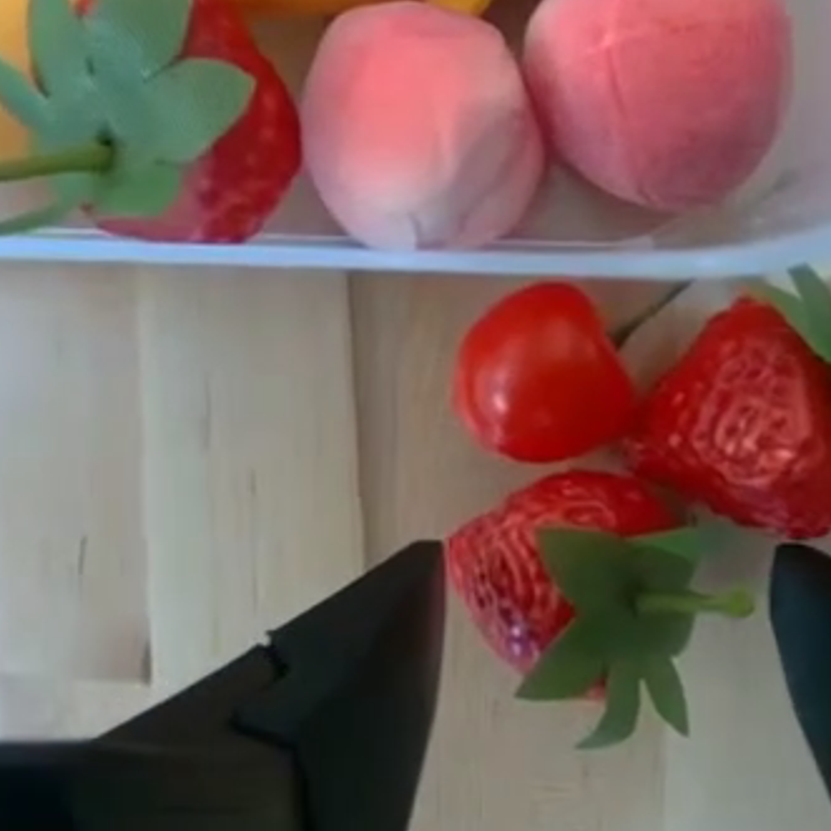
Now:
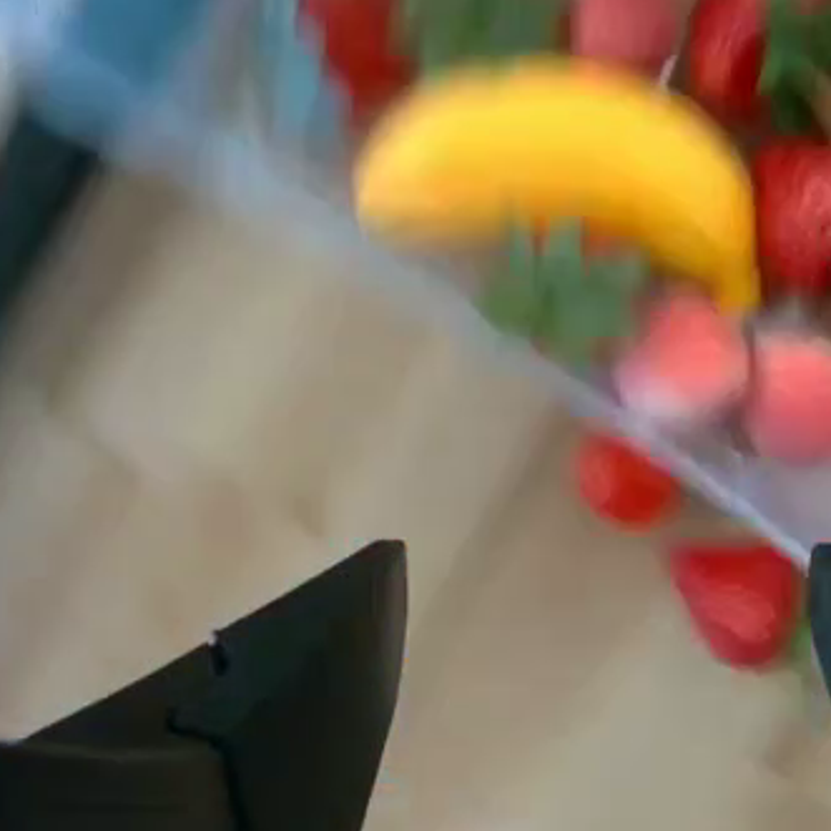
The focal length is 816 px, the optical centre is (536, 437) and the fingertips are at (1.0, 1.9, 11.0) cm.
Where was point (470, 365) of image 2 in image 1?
[187, 278]
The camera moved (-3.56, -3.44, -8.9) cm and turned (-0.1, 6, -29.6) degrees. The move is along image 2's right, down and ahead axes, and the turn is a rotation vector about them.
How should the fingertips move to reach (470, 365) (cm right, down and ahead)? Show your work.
Same point in image 1: (187, 278)
Lens distortion: small
Corrected for the turn = (187, 278) rotated by (0.1, -6, 29.6) degrees = (218, 89)
Disparity in y = 89 - 365 = -276 px
Pixels from centre = 89 - 437 = -348 px
Depth = (focal length · move down - pixels from centre · move ahead) / disparity = (816 · (-3.44) - (-348) · (-8.9)) / (-276) = (-2807.04 - 3097.2) / (-276) = -5904.24 / (-276) = 21.4 cm
Right of the camera = (x - centre x) · depth / focal length = (470 - 536) · 21.4 / 816 = -1.7 cm
Down from the camera = (y - centre y) · depth / focal length = (365 - 437) · 21.4 / 816 = -1.9 cm
From the fingertips = (right, down, depth) - fingertips = (-1.7, -1.9, 21.4) - (1.0, 1.9, 11.0) = (-2.7, -3.8, 10.4) cm
Would the fingertips close on that exact spot? no
